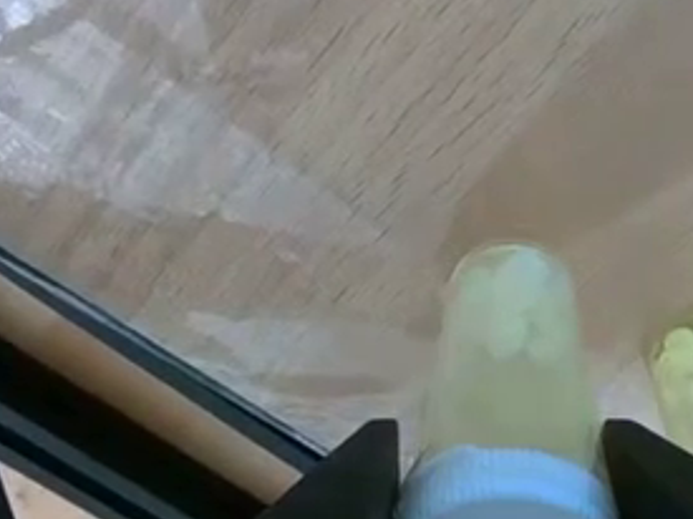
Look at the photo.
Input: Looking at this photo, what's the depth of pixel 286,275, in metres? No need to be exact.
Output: It's 0.17 metres away.
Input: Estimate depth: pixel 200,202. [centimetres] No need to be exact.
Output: 16 centimetres from the camera.
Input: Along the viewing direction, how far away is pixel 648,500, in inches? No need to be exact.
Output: I'd estimate 3 inches.
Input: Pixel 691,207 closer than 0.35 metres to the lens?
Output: Yep
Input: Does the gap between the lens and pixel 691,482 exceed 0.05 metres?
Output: Yep
